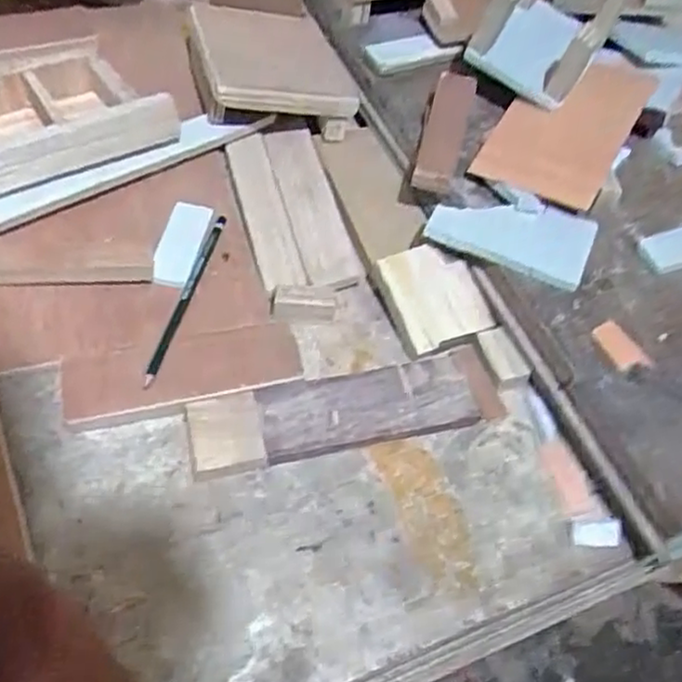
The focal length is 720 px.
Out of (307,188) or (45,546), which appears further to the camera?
(307,188)

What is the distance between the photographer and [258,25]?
26.82 inches

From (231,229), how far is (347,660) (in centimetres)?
32.4

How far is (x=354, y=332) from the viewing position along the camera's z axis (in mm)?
545

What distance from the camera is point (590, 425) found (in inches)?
18.23

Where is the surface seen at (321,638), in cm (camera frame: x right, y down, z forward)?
(-1.2, 17.2, 41.9)

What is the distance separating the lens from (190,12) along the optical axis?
0.670m

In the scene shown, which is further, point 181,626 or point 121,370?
point 121,370

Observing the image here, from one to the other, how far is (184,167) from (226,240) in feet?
0.273

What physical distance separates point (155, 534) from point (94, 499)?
0.154ft

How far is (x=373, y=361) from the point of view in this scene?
1.714 ft

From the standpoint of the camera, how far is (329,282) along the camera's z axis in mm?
544

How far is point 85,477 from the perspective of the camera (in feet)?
1.511

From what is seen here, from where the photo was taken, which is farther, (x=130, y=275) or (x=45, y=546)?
(x=130, y=275)

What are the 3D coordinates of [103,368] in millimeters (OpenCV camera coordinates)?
(-162, 19, 493)

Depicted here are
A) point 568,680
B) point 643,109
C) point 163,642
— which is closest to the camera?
point 163,642

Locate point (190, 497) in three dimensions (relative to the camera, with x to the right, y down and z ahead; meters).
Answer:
(-0.095, 0.099, 0.457)

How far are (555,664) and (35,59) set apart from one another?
1.115 metres

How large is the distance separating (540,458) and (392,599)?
0.470ft

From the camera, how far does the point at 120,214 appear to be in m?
0.575

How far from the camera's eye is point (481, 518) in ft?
1.549

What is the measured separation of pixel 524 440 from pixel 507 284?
0.111 metres

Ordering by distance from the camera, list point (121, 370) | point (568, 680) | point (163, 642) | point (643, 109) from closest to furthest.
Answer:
point (163, 642)
point (121, 370)
point (643, 109)
point (568, 680)
